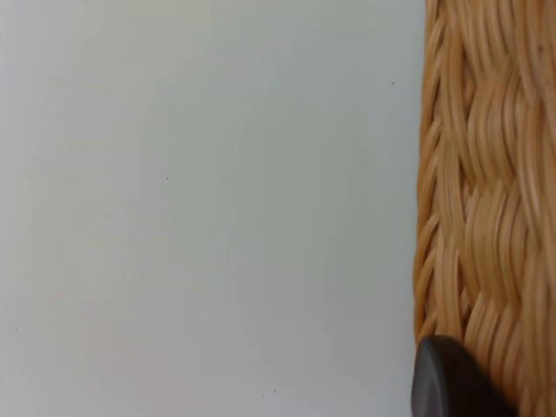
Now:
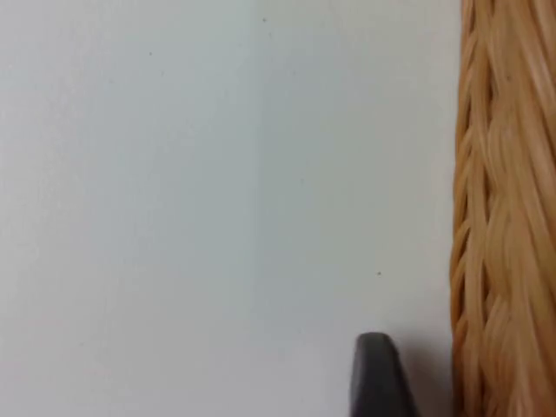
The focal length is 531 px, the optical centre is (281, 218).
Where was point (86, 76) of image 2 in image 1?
out of view
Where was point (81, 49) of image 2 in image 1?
out of view
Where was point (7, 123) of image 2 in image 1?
out of view
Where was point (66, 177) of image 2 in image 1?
out of view
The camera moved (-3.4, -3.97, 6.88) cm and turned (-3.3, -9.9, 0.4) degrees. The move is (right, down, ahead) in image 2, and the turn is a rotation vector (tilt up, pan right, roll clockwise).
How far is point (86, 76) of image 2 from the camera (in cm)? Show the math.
In image 1: out of view, so can't triangulate
Estimated depth ~ 14.2 cm
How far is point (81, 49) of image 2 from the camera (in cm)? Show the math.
In image 1: out of view, so can't triangulate
Estimated depth ~ 14.2 cm
